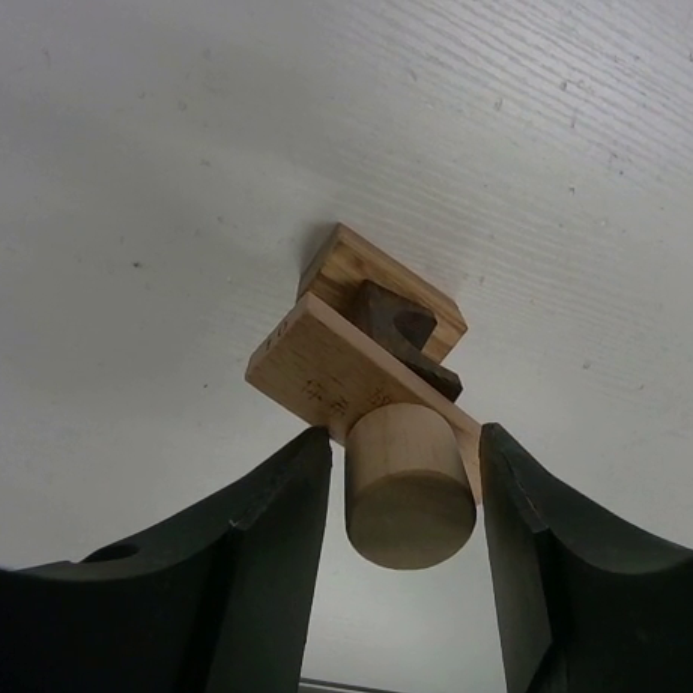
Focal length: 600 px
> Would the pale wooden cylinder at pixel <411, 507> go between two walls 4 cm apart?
Yes.
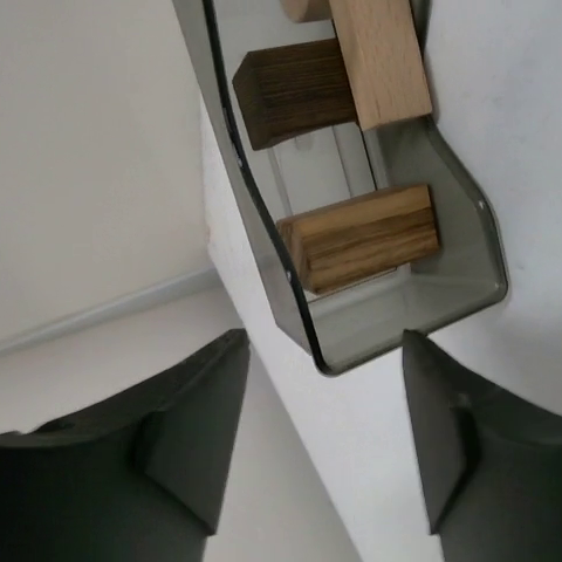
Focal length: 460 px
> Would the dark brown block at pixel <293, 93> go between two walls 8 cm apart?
Yes.
